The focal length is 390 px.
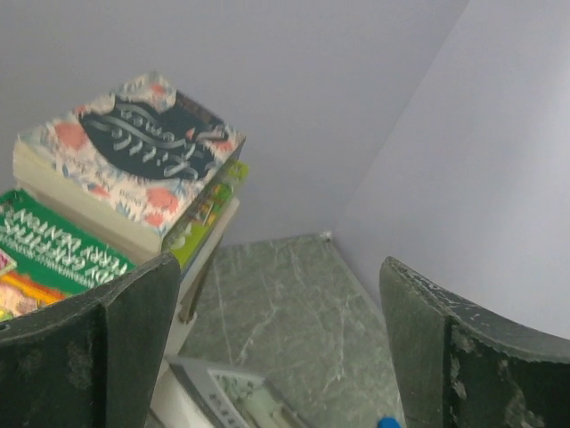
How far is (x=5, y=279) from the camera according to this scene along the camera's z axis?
9.78 inches

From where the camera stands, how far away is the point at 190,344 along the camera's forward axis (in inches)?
28.83

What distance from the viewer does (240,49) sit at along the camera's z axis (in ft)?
2.01

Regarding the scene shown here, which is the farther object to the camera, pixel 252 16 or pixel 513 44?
pixel 513 44

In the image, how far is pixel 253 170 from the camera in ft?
2.69

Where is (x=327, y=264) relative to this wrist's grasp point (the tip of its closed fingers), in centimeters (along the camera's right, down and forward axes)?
(11.7, 11.7, 88.1)

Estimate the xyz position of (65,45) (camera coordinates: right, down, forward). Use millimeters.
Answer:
(-278, -214, 490)

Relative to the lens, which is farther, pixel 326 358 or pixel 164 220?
pixel 326 358

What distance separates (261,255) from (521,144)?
61.4cm

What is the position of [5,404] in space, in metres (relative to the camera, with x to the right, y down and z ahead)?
(-0.044, 0.030, 0.061)

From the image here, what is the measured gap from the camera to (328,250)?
3.536ft

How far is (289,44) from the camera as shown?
648 mm

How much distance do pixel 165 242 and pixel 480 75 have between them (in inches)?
27.96

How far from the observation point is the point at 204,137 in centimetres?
41.4

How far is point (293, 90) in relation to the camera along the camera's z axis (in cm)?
72.1

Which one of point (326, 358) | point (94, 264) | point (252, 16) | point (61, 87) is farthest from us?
point (326, 358)

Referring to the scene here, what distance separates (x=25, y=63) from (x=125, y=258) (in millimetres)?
354

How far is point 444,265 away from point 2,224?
803mm

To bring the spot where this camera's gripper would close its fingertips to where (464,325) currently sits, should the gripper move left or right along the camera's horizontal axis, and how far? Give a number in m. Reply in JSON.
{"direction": "right", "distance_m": 0.041}

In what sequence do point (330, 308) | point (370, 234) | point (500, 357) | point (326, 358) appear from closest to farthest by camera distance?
point (500, 357)
point (326, 358)
point (330, 308)
point (370, 234)

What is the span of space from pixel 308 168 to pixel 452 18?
1.405ft

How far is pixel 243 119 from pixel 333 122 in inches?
8.54

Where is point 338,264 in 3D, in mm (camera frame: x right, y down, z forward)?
(148, 138, 1047)

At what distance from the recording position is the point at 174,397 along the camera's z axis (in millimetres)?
317

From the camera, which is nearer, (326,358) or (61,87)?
(61,87)

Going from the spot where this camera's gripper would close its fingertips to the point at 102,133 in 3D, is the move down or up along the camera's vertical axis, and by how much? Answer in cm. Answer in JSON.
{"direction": "up", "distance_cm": 8.9}

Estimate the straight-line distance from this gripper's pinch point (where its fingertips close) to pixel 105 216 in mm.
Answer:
205
